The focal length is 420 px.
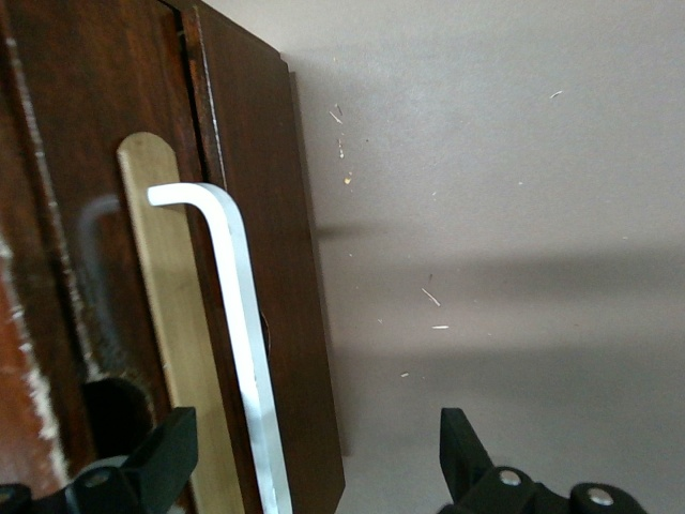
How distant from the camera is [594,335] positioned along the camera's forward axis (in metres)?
0.270

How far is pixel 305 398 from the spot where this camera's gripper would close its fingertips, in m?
0.110

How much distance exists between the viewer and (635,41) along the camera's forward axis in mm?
233

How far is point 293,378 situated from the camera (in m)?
0.255

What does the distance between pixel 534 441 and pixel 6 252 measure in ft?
1.050

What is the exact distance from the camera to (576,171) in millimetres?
254

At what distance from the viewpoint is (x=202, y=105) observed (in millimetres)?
192

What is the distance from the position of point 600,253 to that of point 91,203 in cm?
27.4

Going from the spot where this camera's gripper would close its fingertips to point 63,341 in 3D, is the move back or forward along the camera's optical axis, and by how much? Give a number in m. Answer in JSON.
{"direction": "back", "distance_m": 0.040}

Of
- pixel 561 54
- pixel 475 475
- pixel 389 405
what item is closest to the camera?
pixel 475 475

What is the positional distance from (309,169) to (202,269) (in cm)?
14.1

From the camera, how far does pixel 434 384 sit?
0.307m

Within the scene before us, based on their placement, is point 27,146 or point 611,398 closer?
point 27,146

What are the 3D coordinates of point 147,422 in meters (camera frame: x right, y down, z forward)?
(-0.073, 0.059, 0.152)

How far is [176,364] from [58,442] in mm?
47

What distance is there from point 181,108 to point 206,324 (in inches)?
3.83

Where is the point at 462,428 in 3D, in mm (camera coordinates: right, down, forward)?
(37, 52, 129)

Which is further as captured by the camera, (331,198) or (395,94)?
(331,198)

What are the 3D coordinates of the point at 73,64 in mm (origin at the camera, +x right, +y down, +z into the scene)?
(-88, -63, 132)

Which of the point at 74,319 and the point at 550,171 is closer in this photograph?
the point at 74,319

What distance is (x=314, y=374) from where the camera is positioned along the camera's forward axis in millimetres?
287

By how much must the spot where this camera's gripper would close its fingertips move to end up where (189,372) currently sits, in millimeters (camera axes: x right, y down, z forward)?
(-54, -17, 7)

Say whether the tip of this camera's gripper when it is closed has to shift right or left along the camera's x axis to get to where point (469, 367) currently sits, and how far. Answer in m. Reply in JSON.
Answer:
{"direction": "right", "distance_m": 0.099}

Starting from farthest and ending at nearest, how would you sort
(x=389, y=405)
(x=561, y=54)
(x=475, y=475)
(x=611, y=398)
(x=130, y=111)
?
(x=389, y=405) → (x=611, y=398) → (x=561, y=54) → (x=130, y=111) → (x=475, y=475)

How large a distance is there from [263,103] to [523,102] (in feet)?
0.520

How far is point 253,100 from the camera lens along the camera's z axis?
0.230 meters

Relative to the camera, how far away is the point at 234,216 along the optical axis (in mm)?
159
